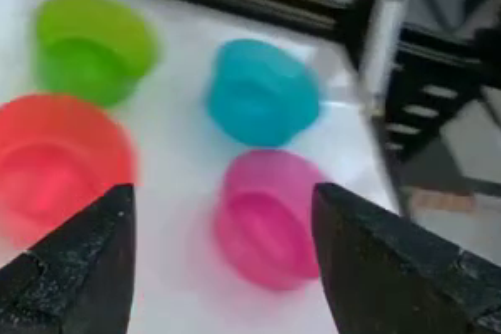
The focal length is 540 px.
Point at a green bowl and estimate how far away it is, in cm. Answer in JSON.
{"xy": [98, 51], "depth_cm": 50.6}
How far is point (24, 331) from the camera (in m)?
0.05
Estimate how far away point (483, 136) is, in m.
2.35
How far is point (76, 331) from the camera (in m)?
0.06
